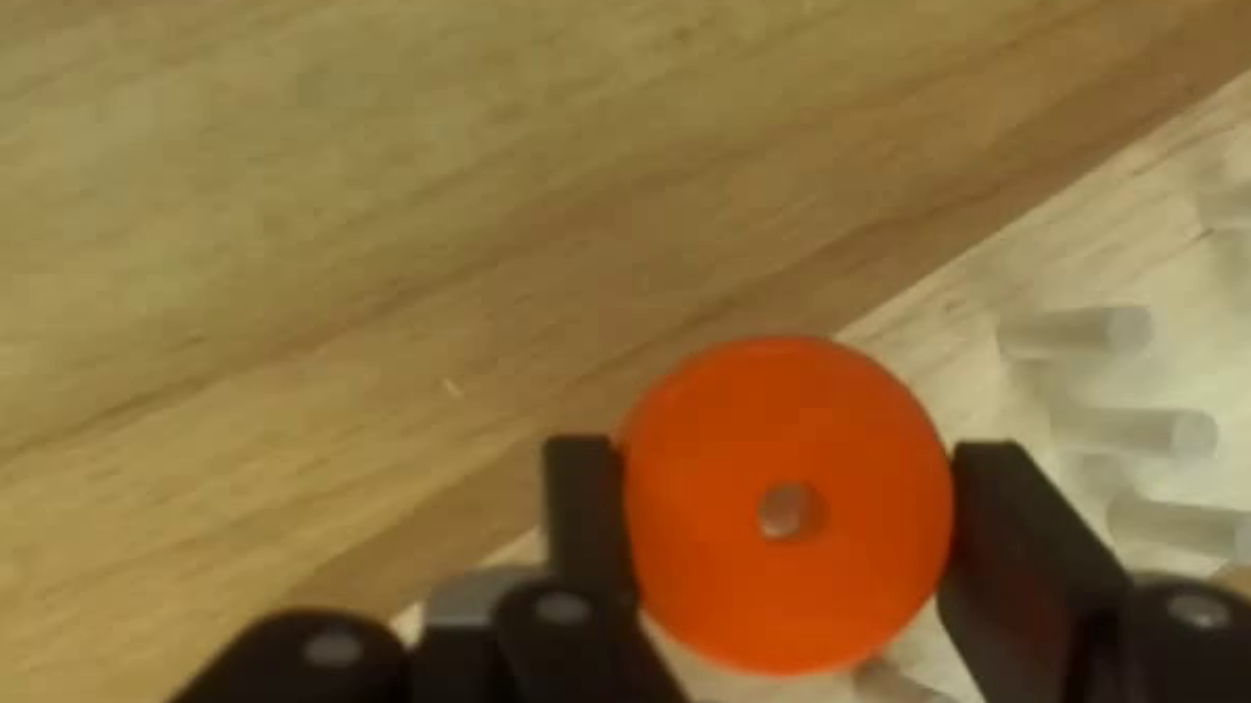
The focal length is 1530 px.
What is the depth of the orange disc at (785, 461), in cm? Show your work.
Real size ≈ 3.6 cm
Opposite edges: (780, 337), (795, 674)
Size in pixels = sqrt((795 - 780)^2 + (674 - 337)^2) = 337 px
Distance = focal length * real size / size in pixels = 1530 * 3.6 / 337 = 16.3 cm
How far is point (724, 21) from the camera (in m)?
0.205
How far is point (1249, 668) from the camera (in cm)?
11.8
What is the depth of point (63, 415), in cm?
19.1
